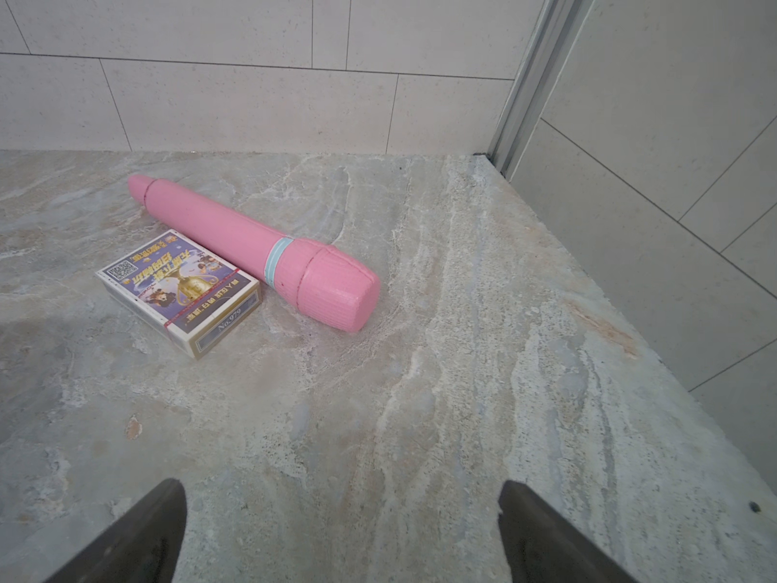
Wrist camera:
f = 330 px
**Question:** Q: in the gripper's own frame, how should the end effector translate to align with the patterned card box near <182, 289>? Report lengths in inches. Positive means left and down.
**Answer:** (4.1, -0.2)

**Question:** Going 13 in along the direction the fingers point: short of the patterned card box near <182, 289> still? Return a boolean.
**Answer:** False

**Question:** To get my fingers lined up with the pink tube near <252, 247>, which way and how far do I move sideways? Report lengths in inches. Positive means left.
**Answer:** 2.4

**Question:** From the tips of the fingers, how far forward along the approach axis is the pink tube near <252, 247>? Report lengths in inches.
**Answer:** 5.9

